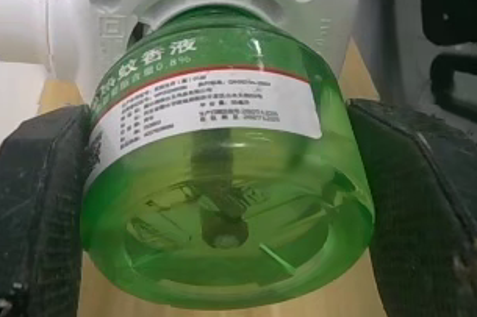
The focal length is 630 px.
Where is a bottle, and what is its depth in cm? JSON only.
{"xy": [227, 200], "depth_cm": 8.8}
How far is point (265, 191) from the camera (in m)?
0.086
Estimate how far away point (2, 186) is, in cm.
7.2
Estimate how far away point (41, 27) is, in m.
0.116
